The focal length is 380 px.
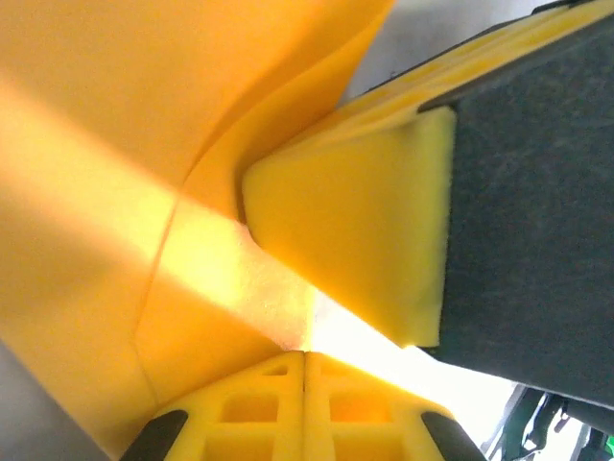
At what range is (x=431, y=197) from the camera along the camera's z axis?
4.4 cm

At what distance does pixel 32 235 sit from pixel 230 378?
0.146ft

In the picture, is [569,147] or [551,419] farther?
[551,419]

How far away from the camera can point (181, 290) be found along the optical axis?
6.9 cm

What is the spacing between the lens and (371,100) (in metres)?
0.072

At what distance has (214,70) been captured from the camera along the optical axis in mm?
64

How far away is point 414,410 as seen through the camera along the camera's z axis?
64 mm

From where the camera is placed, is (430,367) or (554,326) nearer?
(554,326)

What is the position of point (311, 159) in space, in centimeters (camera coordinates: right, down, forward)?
(0.2, -1.1, 5.4)

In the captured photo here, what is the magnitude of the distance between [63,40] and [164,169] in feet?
0.071

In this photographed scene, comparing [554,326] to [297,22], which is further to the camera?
[297,22]

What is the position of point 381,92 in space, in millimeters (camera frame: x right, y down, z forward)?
(16, -28, 75)

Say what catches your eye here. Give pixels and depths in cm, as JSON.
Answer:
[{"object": "orange paper", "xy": [115, 144], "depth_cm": 5.7}]

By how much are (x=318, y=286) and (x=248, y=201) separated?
0.020 meters

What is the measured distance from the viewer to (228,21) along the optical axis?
0.063 meters

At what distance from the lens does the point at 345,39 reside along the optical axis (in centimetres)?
8.0

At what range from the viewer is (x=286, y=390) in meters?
0.072
